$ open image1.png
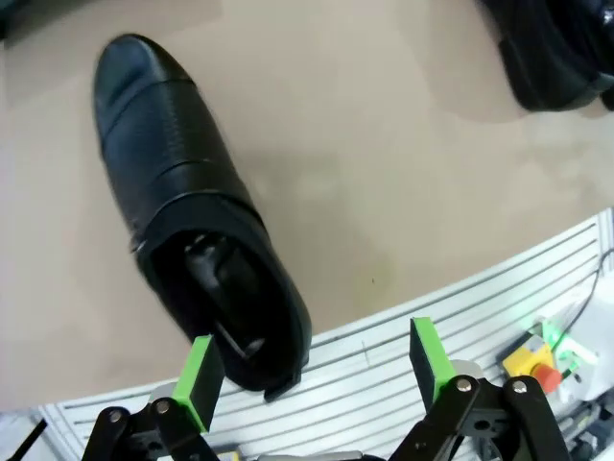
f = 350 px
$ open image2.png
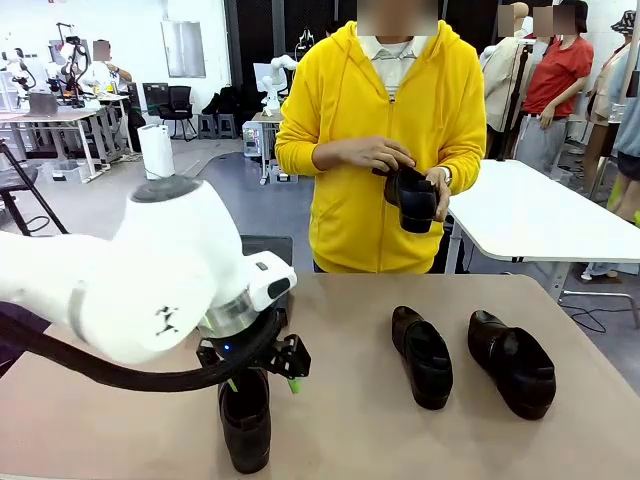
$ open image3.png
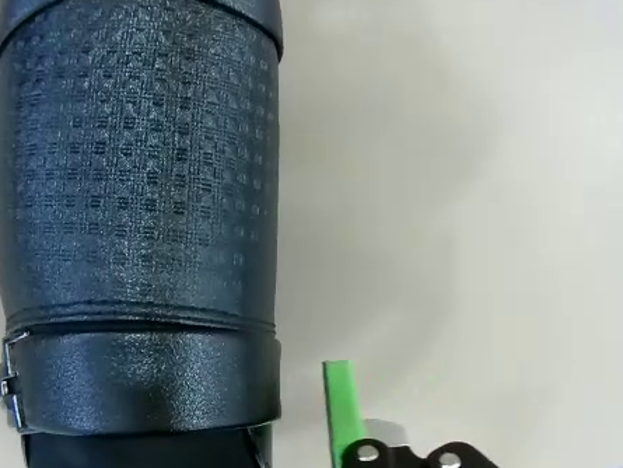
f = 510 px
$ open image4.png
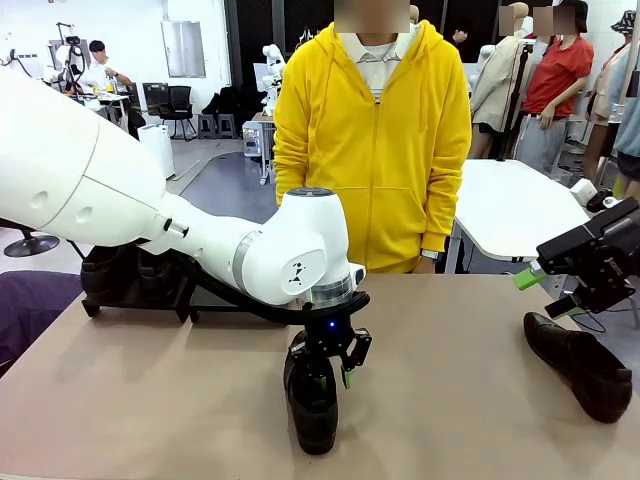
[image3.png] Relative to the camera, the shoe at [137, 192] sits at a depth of 10.0 centimetres.
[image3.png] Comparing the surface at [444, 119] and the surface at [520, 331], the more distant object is the surface at [520, 331].
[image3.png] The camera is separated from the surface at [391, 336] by 20.9 centimetres.
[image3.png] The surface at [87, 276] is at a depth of 9.7 centimetres.
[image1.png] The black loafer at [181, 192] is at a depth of 17.1 centimetres.
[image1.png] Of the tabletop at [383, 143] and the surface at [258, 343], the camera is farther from the tabletop at [383, 143].
